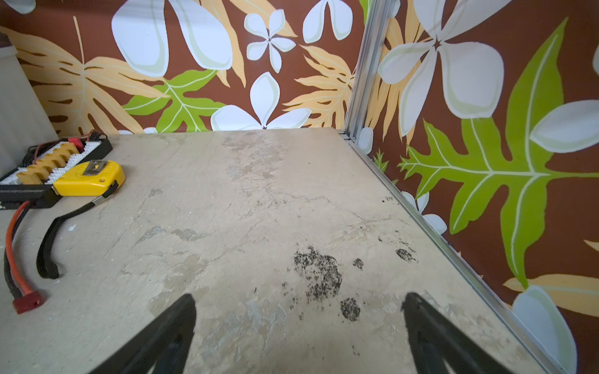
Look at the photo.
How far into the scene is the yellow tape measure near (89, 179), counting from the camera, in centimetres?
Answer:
26.2 cm
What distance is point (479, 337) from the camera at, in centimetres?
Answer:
18.6 cm
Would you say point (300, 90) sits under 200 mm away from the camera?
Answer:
no
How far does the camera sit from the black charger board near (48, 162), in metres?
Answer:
0.278 m
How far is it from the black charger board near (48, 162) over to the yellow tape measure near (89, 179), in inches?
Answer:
3.0 in
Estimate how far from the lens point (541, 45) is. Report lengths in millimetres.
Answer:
209 mm
